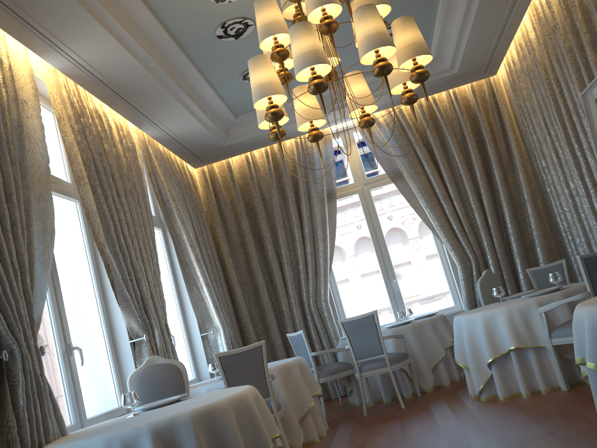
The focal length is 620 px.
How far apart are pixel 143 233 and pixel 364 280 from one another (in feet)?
33.2

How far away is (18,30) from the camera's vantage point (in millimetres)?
5012

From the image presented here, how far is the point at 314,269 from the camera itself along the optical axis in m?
9.45

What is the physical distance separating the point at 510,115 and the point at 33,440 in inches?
324

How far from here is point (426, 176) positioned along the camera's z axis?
9.48 meters

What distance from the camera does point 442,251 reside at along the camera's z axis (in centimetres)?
973

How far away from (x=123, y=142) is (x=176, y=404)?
3903mm

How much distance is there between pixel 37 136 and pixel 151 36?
1.59m

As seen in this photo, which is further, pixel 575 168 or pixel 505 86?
pixel 505 86

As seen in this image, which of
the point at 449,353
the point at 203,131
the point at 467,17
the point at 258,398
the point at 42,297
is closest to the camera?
the point at 258,398

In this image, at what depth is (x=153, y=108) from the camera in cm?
724

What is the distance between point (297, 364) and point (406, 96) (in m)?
3.03

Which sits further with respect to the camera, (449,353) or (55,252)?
(449,353)

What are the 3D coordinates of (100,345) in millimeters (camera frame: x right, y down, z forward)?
(-2010, 1234, 6195)

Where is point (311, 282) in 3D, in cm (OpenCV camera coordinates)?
(19, 89, 941)

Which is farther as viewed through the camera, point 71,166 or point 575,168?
point 575,168

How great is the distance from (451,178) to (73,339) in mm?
5909

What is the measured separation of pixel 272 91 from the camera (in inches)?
175

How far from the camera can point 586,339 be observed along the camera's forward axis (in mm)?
3376

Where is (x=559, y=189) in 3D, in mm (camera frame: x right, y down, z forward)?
(3534, -472, 8484)

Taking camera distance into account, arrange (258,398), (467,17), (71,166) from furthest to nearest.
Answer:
(467,17)
(71,166)
(258,398)

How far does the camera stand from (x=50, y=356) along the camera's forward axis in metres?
17.2

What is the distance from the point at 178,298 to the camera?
28.1ft
